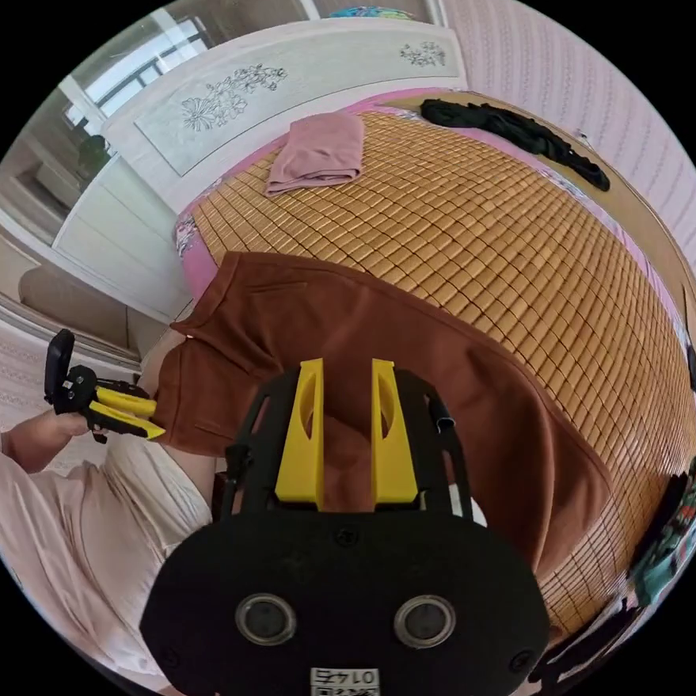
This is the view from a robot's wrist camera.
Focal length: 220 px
Camera-to-spot at pixel (x=525, y=270) range? Measure in cm.
28.2
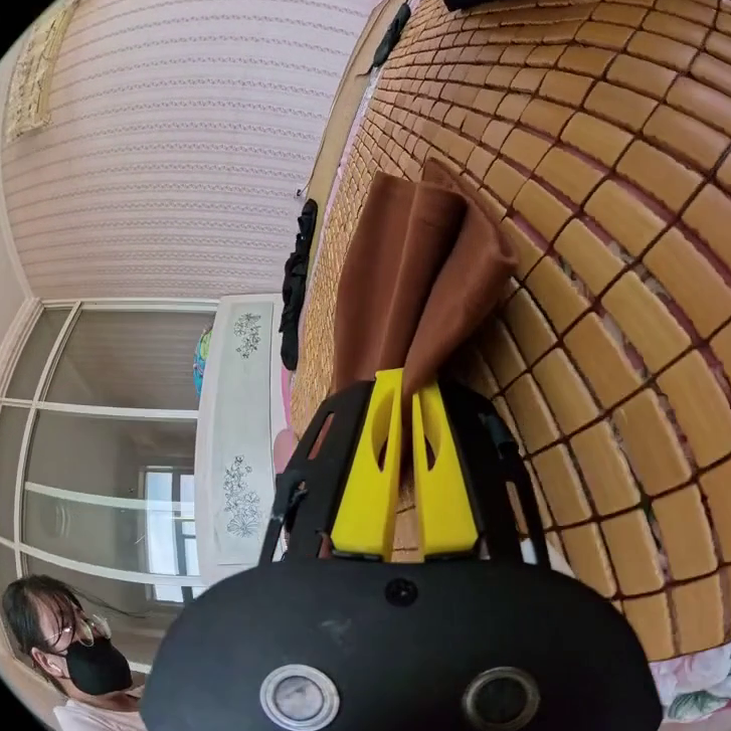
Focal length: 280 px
Camera-to-spot at pixel (x=317, y=374) range? Measure in cm.
68.4
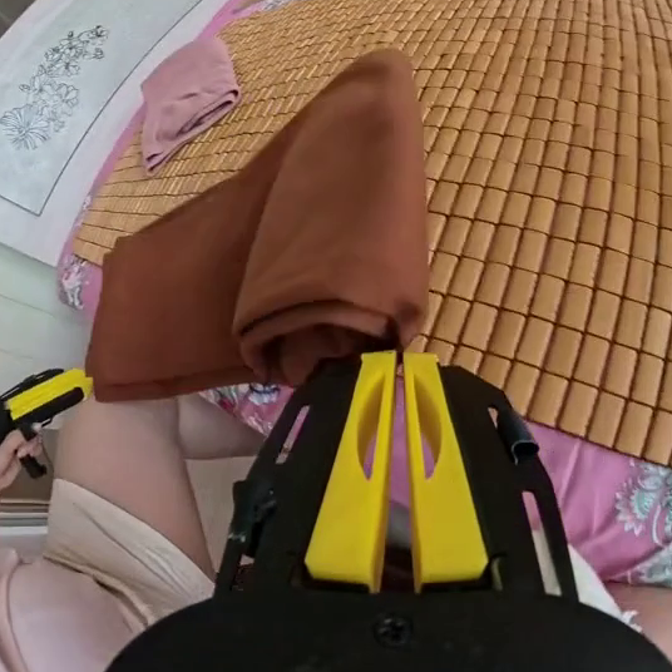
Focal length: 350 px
Camera-to-spot at pixel (x=571, y=419) range? Measure in cm.
20.5
